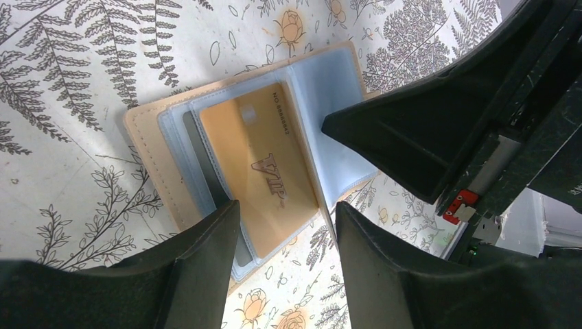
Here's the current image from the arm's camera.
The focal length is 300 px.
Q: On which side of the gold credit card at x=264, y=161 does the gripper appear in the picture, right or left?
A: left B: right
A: B: right
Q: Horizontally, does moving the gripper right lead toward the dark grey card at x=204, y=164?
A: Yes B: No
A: B: No
